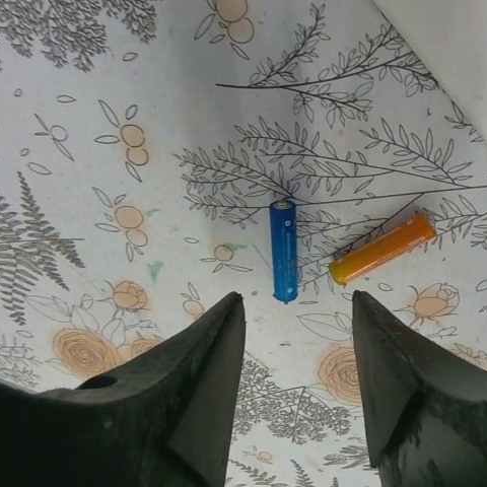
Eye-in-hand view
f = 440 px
> Assuming the fingertips can cover 3 in in a straight line, is the orange battery at (x=414, y=232) too far for them to reach? (Y/N)
N.
> Is the blue battery at (x=282, y=208) inside the sphere of radius 3 in centered on the gripper fingertips? (Y/N)
Y.
